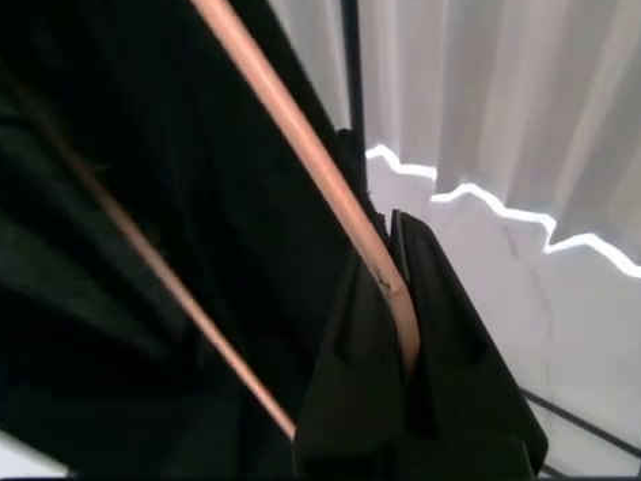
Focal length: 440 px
**At what distance from the camera does the spot at (473, 239) appear?
[A] 8 feet
[B] 3 feet
[C] 5 feet**
C

**How much is the distance from the spot at (473, 239) to the spot at (588, 228) in feet? Round it.**
1 foot

**Quick one: depth of the spot at (538, 74)?
[A] 3 feet
[B] 2 feet**
A

**Checking: how far is the spot at (632, 280) from my camera right now?
[A] 2 feet
[B] 4 feet**
B

**How far apart are the spot at (406, 105) and the spot at (632, 280) in real space, point to point in feet? Round it.**
3 feet

